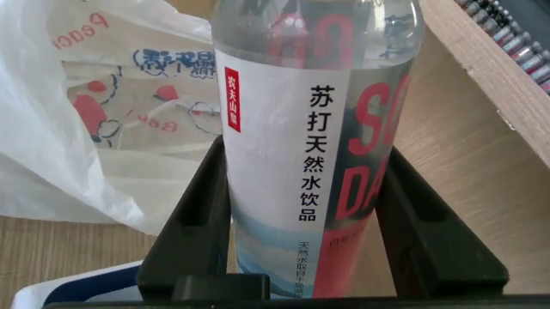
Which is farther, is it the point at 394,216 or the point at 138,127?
the point at 138,127

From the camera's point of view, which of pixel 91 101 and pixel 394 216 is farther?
pixel 91 101

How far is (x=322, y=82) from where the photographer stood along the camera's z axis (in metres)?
0.07

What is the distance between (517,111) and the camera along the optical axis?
0.668 ft

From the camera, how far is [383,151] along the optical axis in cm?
8.5

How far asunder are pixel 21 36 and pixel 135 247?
0.583ft

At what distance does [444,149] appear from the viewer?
37.8cm

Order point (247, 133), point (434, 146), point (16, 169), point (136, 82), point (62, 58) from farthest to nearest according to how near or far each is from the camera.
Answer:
point (434, 146)
point (136, 82)
point (62, 58)
point (16, 169)
point (247, 133)

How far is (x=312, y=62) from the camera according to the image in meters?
0.06

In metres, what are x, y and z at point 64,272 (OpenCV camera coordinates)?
(-0.151, 0.087, 0.204)

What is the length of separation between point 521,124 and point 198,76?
31.8 cm

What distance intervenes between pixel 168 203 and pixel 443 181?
1.145 ft

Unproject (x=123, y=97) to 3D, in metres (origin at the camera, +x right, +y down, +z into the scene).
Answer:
(-0.163, -0.061, 0.308)

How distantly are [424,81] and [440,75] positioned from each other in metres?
0.02

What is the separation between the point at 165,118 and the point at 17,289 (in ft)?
0.65

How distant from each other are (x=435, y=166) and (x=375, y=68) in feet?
1.25

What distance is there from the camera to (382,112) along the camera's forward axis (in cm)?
7.5

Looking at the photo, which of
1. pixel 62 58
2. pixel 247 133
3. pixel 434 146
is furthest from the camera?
pixel 434 146

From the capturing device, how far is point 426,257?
6.9 cm

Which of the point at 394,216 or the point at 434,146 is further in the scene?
the point at 434,146

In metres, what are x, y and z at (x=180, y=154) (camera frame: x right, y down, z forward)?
(-0.101, 0.002, 0.309)

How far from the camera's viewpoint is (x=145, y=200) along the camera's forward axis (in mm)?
240

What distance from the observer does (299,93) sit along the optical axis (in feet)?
0.22
